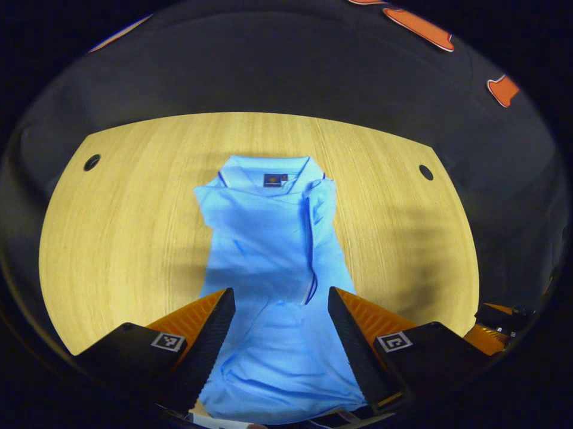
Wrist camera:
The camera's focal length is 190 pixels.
Q: How far is pixel 227,152 from me, looking through this camera (meters)?
A: 0.325 m.
Q: How far from the camera would you say pixel 329,143 is (meters)?
A: 0.377 m.
Q: Distance, pixel 243,263 to pixel 400,134 (meters)?
A: 0.570 m.
